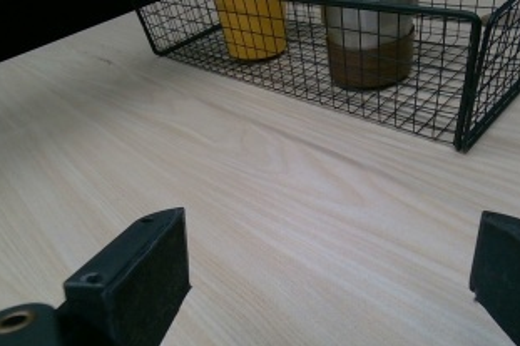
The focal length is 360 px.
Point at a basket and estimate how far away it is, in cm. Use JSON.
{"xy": [408, 52], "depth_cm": 27.3}
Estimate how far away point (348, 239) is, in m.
0.184
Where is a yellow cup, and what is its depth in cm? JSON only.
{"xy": [251, 17], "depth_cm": 33.1}
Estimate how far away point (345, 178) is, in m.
0.218
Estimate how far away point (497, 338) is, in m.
0.138
